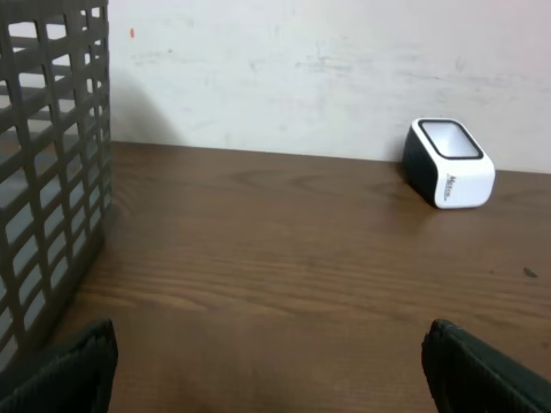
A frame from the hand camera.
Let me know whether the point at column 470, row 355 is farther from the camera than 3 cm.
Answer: yes
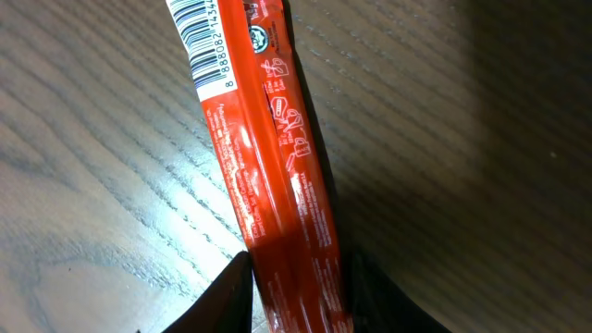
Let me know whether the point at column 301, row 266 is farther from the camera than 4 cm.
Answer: yes
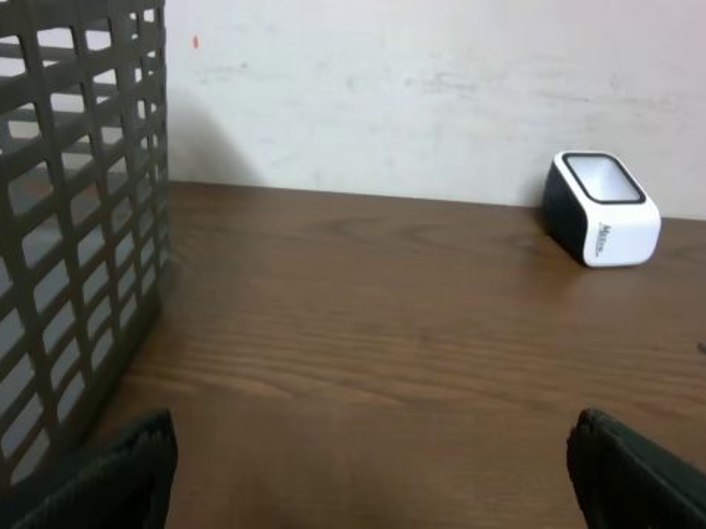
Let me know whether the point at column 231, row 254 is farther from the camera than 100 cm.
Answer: no
